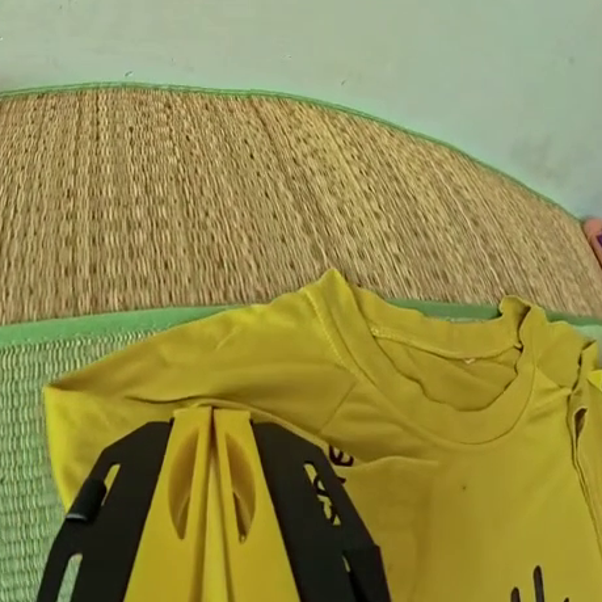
Query: How far away from the viewer does the point at (331,601) sit?
Result: approx. 5.6 cm
Query: How far away from the viewer does the point at (134,327) sit?
Result: approx. 17.5 cm
Query: How far away from the viewer does the point at (425,265) sit?
Result: approx. 30.3 cm
Query: How far away from the viewer does the point at (88,425) sit?
Result: approx. 14.0 cm
